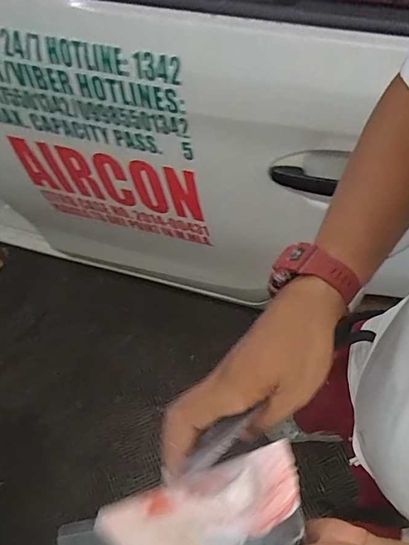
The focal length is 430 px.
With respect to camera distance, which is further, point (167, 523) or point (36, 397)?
point (36, 397)

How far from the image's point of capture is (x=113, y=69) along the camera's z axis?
2.318 feet

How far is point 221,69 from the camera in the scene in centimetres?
65.7

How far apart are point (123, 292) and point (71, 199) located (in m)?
0.632

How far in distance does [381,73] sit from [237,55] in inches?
7.54

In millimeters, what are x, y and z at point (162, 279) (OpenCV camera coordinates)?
(-110, 49, 1332)

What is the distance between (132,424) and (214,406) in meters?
1.181

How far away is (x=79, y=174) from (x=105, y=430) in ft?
2.705

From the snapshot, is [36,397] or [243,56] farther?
[36,397]

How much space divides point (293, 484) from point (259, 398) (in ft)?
0.233

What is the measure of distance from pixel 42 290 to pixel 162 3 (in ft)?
3.898

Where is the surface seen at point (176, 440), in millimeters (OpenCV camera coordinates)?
(-17, 119, 282)

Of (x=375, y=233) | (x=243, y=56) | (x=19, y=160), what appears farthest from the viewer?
(x=19, y=160)

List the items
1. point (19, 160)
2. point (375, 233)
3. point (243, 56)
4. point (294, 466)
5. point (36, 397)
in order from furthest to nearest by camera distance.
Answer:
point (36, 397) > point (19, 160) > point (243, 56) > point (375, 233) > point (294, 466)

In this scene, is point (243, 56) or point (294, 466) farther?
point (243, 56)

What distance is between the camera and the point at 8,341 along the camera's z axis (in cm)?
160.2

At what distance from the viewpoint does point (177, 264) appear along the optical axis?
3.662 feet

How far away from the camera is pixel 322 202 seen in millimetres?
719

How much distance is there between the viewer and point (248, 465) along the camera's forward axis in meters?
0.289

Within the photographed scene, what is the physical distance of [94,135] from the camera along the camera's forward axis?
0.807 meters

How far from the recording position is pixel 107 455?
52.61 inches

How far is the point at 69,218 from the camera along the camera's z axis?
42.78 inches

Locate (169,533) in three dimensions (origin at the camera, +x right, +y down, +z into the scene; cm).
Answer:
(-2.5, 19.9, 29.7)
